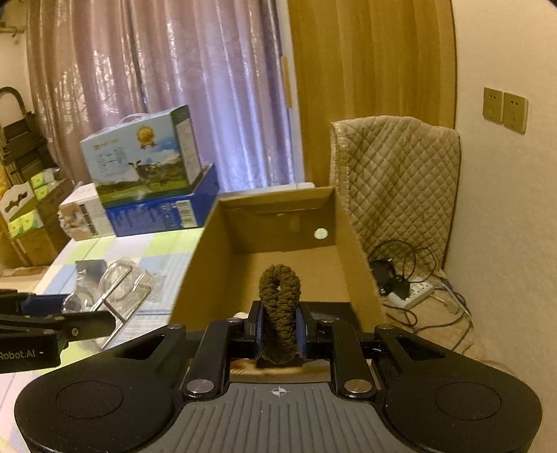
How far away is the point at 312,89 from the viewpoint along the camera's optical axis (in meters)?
0.662

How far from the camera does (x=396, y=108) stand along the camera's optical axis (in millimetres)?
674

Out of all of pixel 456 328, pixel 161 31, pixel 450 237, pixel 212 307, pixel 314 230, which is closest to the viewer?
pixel 212 307

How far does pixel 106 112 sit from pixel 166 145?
1339 millimetres

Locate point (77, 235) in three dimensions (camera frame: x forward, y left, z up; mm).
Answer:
(671, 626, -15)

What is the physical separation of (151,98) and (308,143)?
46.18 inches

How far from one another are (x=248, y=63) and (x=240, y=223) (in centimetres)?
119.6

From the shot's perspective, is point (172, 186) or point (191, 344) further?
point (172, 186)

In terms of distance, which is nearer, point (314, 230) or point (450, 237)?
point (314, 230)

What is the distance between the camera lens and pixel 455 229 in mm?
774

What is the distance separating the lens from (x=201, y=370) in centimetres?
5.9

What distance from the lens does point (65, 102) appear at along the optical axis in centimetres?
130.4

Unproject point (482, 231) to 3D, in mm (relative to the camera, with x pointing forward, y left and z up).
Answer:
(624, -597, -2)

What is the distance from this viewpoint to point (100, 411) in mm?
38

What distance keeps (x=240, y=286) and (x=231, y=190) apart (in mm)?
1308

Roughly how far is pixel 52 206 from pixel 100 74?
0.888 meters

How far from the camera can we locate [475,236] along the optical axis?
663mm

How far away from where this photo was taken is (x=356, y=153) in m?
0.691

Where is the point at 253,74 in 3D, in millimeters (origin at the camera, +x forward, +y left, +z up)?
(1309, 137, 837)

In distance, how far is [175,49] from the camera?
1.235 meters

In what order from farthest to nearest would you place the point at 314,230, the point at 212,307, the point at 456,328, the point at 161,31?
1. the point at 161,31
2. the point at 456,328
3. the point at 314,230
4. the point at 212,307

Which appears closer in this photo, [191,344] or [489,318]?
[191,344]

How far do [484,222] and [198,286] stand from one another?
75.5 centimetres
